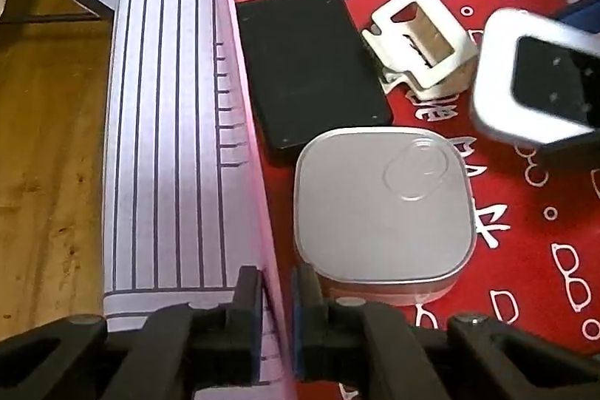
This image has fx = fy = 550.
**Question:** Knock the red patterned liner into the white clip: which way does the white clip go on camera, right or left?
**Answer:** Left.

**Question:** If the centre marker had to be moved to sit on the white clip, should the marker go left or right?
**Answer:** Right.

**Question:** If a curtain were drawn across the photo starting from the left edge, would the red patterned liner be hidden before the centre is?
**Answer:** No.

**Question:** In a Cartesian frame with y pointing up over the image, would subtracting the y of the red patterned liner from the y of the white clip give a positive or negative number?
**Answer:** Positive.

